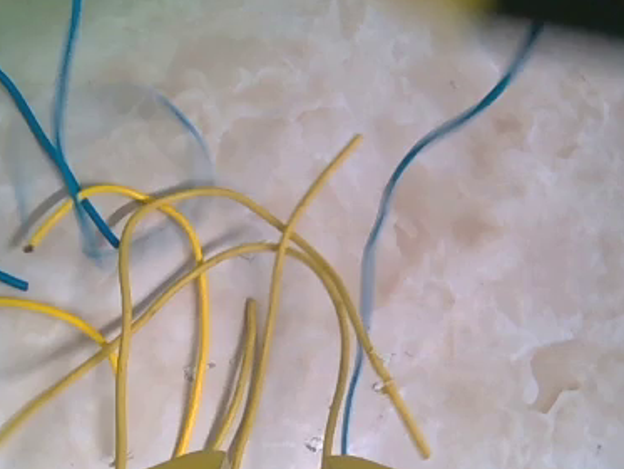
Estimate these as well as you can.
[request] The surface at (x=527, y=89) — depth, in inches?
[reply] 14.6 in
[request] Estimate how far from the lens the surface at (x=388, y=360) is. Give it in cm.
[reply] 27.4 cm
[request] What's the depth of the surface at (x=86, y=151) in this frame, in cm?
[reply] 23.5 cm
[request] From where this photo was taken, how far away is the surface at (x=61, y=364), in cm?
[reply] 21.0 cm
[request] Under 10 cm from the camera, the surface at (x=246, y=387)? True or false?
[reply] False
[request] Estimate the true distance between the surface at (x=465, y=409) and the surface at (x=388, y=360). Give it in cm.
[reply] 4.3 cm
